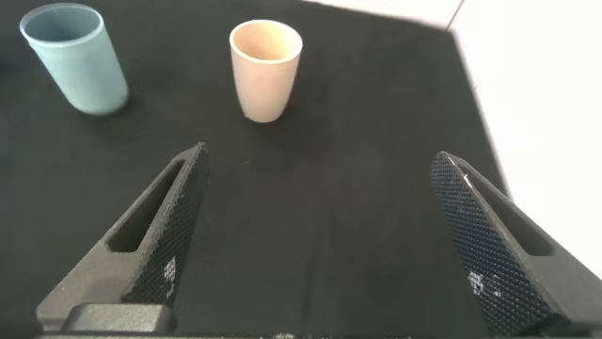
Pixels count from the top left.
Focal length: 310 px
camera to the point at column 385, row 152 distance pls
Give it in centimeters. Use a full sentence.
The distance from the camera to the point at column 385, row 152 is 40.0 centimeters.
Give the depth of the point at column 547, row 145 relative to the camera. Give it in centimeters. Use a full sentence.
From the lens, the point at column 547, row 145 is about 35.7 centimeters away.
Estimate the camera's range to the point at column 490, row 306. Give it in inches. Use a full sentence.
Seen from the camera, the point at column 490, row 306 lies at a depth of 3.3 inches.
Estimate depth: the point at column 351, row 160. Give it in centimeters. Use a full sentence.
The camera sees the point at column 351, row 160 at a depth of 38.3 centimeters.
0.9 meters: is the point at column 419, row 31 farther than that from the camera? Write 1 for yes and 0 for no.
0
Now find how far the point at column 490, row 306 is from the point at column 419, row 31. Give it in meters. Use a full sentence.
A string stretched from the point at column 419, row 31 to the point at column 490, row 306 would measure 0.623 meters.
